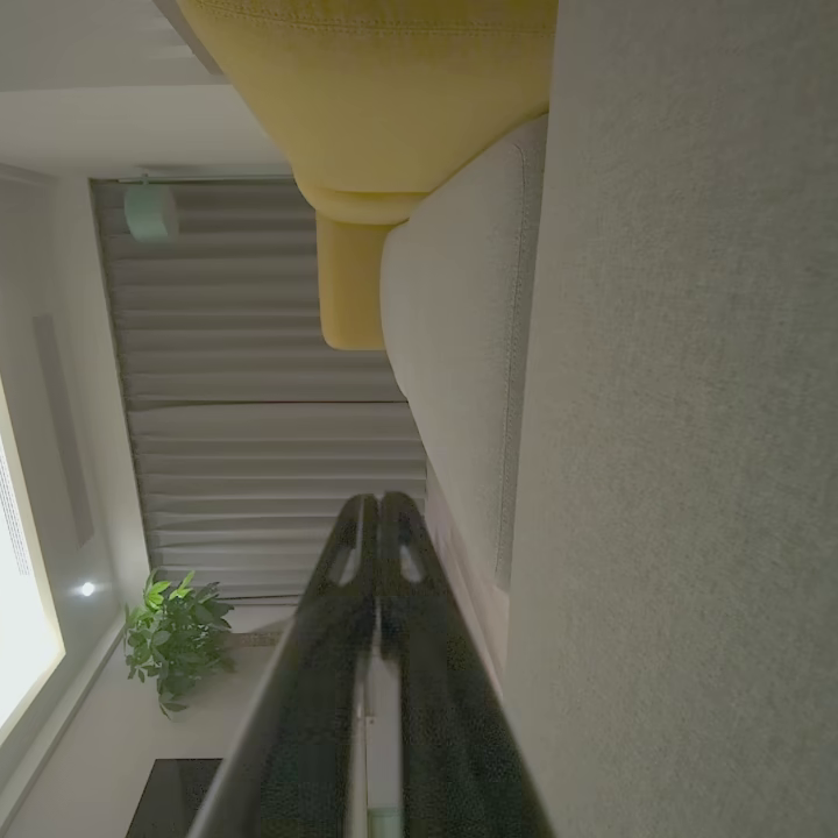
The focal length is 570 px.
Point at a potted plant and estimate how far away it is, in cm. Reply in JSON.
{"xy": [178, 630], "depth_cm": 353.0}
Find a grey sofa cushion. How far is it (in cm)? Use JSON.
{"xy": [457, 254], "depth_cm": 76.3}
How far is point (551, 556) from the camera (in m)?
0.345
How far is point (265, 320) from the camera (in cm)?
377.9
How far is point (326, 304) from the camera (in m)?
2.919
